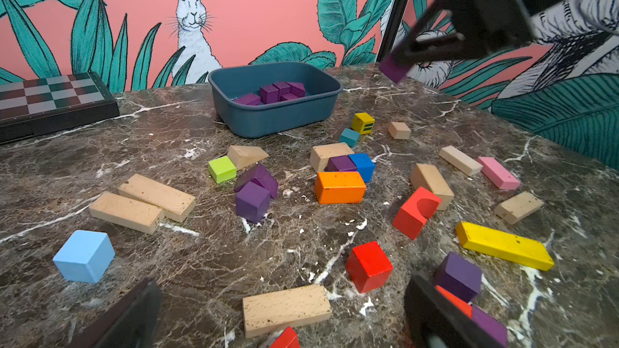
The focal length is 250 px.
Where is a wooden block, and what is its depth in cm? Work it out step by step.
Location: (298, 306)
Opposite edges: (244, 318), (328, 301)
Size in pixels = sqrt((328 - 244)^2 + (318 - 301)^2) = 86 px
Physical size ≈ 7.3 cm
Depth = focal length * physical size / size in pixels = 250 * 7.3 / 86 = 21.2 cm
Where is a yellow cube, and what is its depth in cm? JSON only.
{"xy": [363, 123], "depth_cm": 46.1}
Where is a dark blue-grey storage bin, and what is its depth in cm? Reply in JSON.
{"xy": [254, 121], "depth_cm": 40.9}
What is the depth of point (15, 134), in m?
0.355
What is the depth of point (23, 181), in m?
0.304
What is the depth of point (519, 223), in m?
0.339
